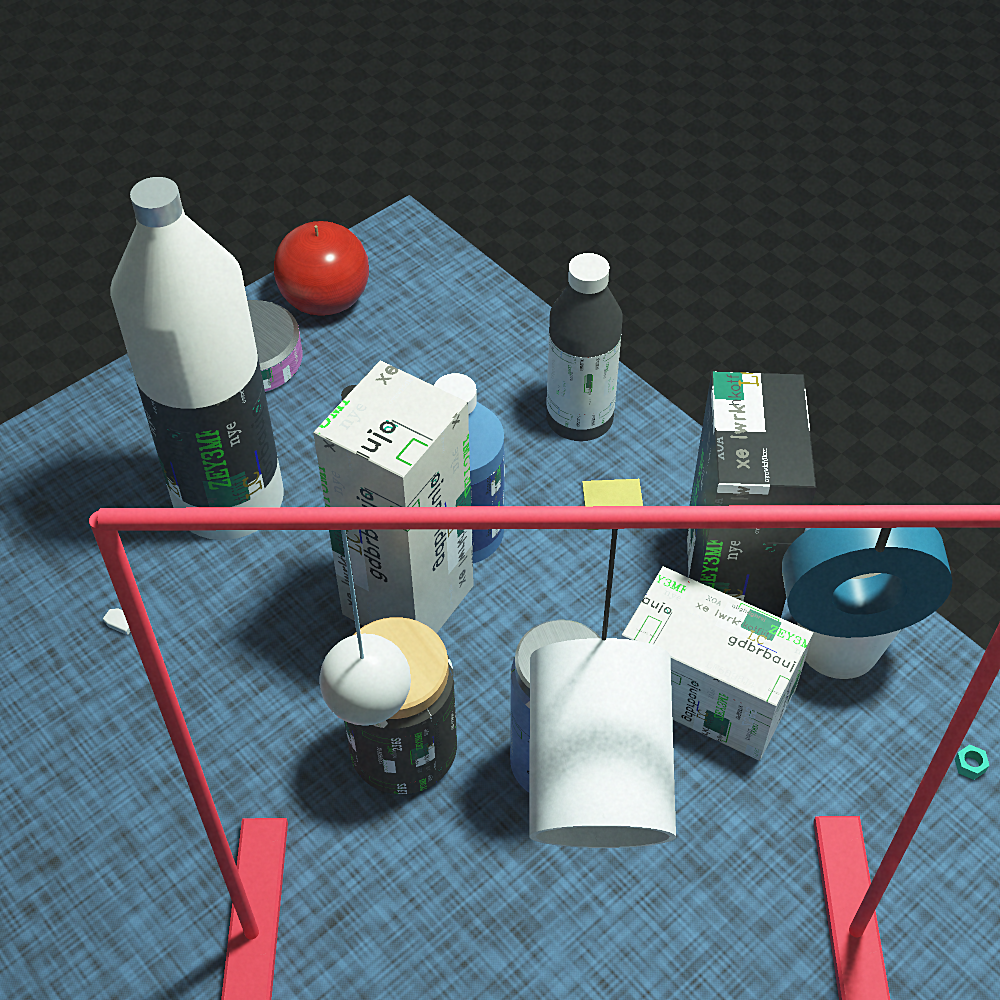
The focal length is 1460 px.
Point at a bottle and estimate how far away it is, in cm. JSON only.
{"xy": [583, 352], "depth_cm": 111.3}
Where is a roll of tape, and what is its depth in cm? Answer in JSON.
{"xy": [870, 597], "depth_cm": 64.4}
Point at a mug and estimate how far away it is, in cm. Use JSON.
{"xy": [601, 744], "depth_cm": 63.7}
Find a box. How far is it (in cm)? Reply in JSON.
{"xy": [399, 465], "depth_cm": 90.8}
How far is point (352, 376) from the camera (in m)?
1.24
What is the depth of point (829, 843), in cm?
96.7
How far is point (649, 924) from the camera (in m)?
0.95
